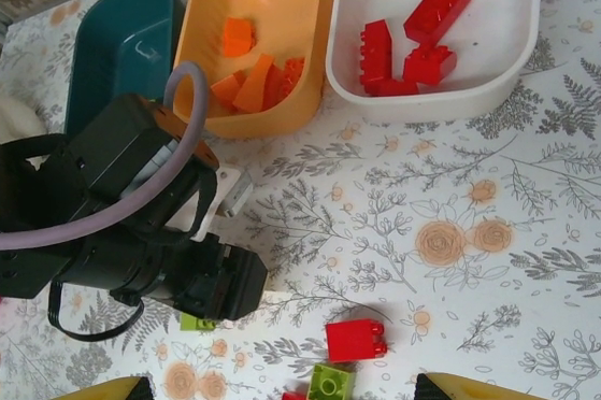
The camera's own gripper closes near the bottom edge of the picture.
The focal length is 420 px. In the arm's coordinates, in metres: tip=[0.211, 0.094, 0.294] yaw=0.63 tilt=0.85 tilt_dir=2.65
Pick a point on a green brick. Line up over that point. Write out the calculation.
Green brick: at (330, 390)
Spot straight below the gripper: (437, 370)
Offset right in the picture: about -0.084 m
Offset up in the picture: about -0.015 m
Picture right, in the arm's axes = (cos(yaw), sin(yaw)) = (cos(0.63), sin(0.63)) = (0.808, 0.589)
Picture up, in the arm's axes = (-sin(yaw), cos(yaw)) = (-0.589, 0.808)
Move = offset right * picture right + offset up * picture up = -0.084 * (0.808, 0.589) + (-0.015) * (-0.589, 0.808) = (-0.059, -0.062) m
Goal = tip + move = (0.211, 0.094) + (-0.059, -0.062) = (0.152, 0.032) m
Length of the move = sqrt((-0.059)^2 + (-0.062)^2) = 0.086 m
Lined up to begin with (within 0.02 m)? 0.086 >= 0.02, so no
